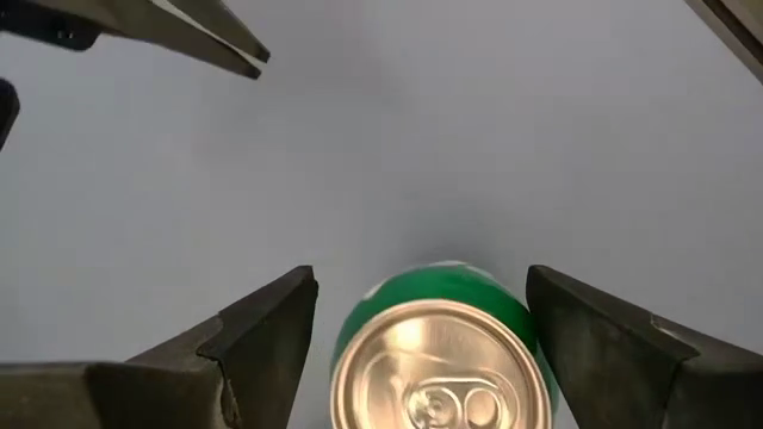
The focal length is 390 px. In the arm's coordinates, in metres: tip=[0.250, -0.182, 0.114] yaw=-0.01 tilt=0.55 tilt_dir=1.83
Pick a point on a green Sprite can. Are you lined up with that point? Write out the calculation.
Green Sprite can: at (435, 367)
Where the gripper would land: (421, 285)
Error right in the picture ≈ 0.004 m
Error up in the picture ≈ -0.020 m
Picture right, in the arm's axes = (cos(yaw), sin(yaw)) = (cos(-0.01), sin(-0.01)) = (1.000, -0.010)
Picture up, in the arm's axes = (-sin(yaw), cos(yaw)) = (0.010, 1.000)
Move = error right · picture right + error up · picture up = 0.004 · (1.000, -0.010) + (-0.020) · (0.010, 1.000) = (0.004, -0.020) m
Target = tip + move = (0.250, -0.182) + (0.004, -0.020) = (0.254, -0.202) m
Distance to move = √(0.004² + (-0.020)²) = 0.02040 m
Lined up (within 0.02 m)? 0.02040 ≥ 0.02, so no
